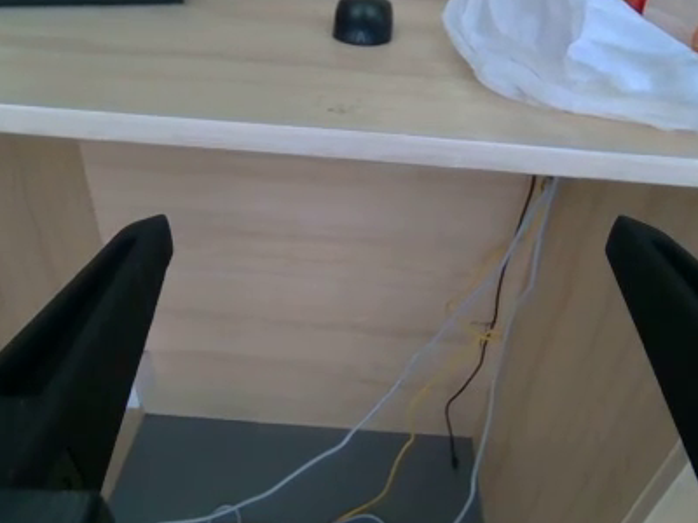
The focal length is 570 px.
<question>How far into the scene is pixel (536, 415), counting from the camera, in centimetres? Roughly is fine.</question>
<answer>90 centimetres.</answer>
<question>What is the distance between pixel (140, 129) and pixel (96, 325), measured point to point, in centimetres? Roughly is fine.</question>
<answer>28 centimetres.</answer>
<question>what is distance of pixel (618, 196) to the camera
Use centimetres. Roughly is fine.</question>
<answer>68 centimetres.</answer>
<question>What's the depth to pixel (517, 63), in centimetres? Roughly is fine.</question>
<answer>39 centimetres.</answer>
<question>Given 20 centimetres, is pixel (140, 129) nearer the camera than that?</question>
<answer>Nope.</answer>
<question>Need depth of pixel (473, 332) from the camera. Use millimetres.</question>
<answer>1075 millimetres.</answer>
